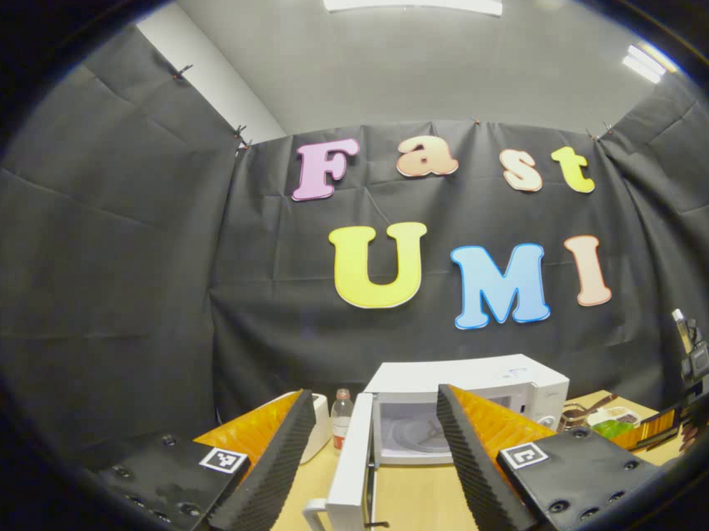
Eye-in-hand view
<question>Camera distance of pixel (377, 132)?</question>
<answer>1.169 m</answer>
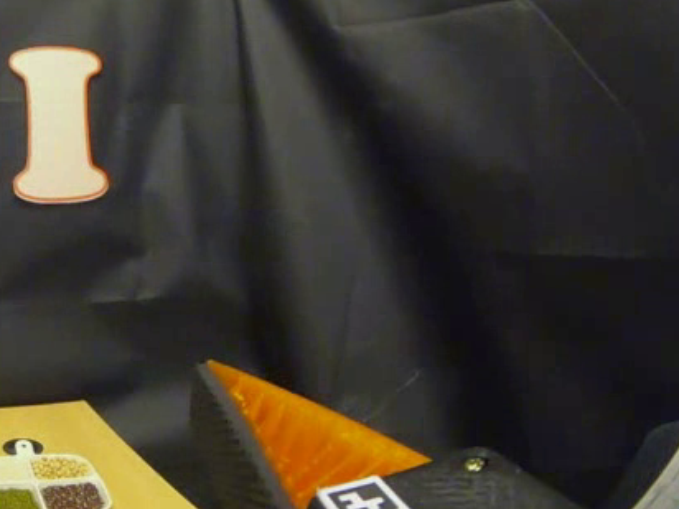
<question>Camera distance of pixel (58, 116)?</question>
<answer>0.734 m</answer>
